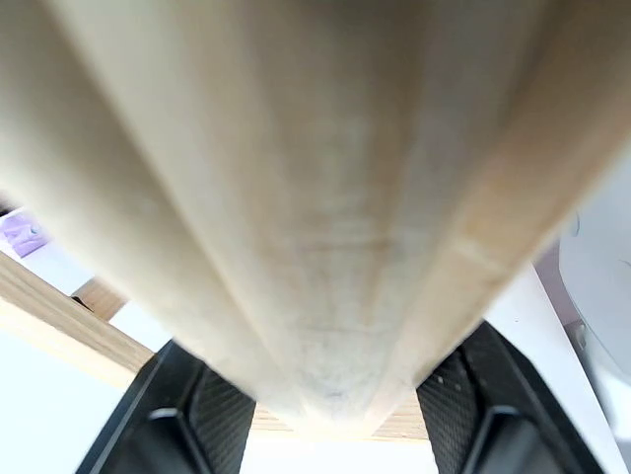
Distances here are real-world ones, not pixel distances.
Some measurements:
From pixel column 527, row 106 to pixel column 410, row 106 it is 20 mm.
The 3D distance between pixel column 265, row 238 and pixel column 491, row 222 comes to 41 mm.
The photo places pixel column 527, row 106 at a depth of 51 mm.
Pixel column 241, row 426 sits 71 mm from the camera.
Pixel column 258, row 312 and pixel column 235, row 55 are 47 mm apart.
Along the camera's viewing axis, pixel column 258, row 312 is 59 mm out.
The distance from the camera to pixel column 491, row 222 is 54 mm.
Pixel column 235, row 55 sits 53 mm from the camera.
